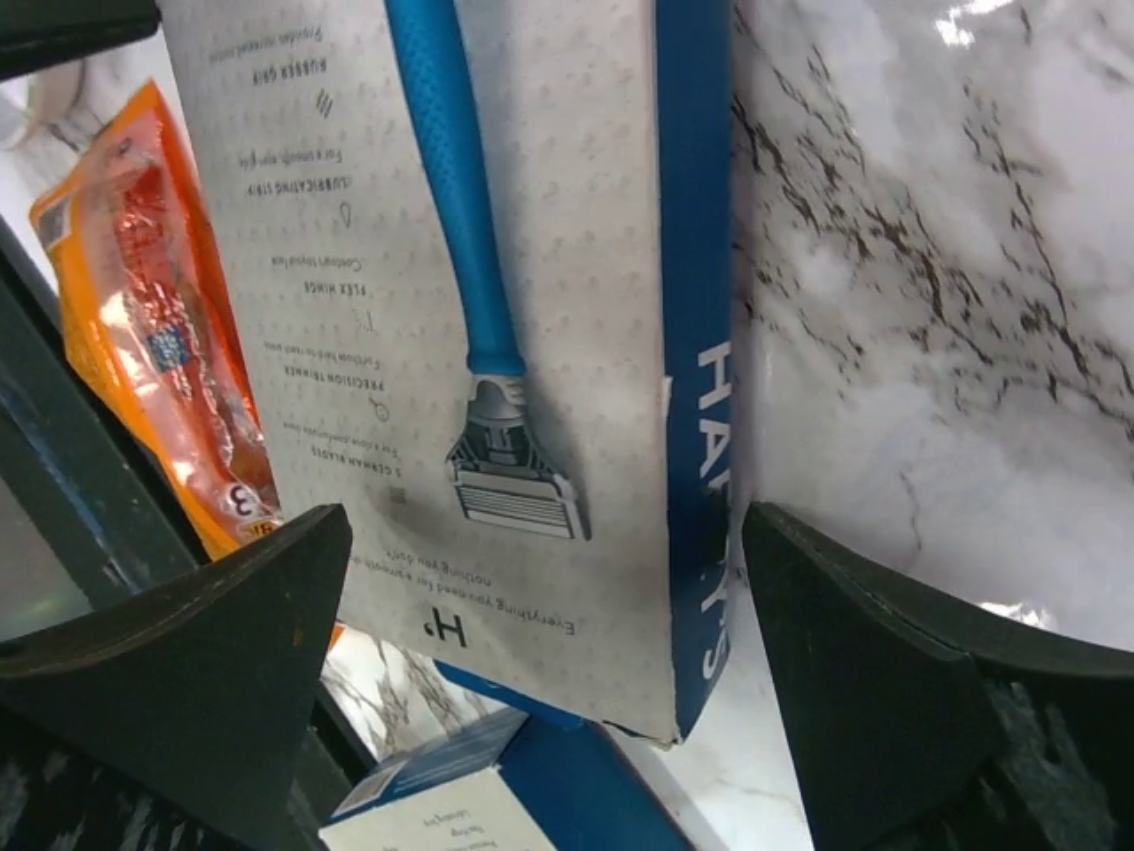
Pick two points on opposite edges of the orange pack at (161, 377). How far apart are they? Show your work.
Actual size: about 13.6 cm
Edges: (98, 136), (206, 548)
Size in the image = sqrt((206 - 98)^2 + (548 - 136)^2) = 426 px
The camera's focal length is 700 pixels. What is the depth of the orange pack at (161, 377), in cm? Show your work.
Depth = focal length * actual size / size in the image = 700 * 13.6 / 426 = 22.3 cm
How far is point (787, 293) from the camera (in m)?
0.132
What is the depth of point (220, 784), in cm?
9.4
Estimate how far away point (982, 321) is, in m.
0.117
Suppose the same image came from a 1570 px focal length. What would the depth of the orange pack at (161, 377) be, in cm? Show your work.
Depth = focal length * actual size / size in the image = 1570 * 13.6 / 426 = 50.1 cm
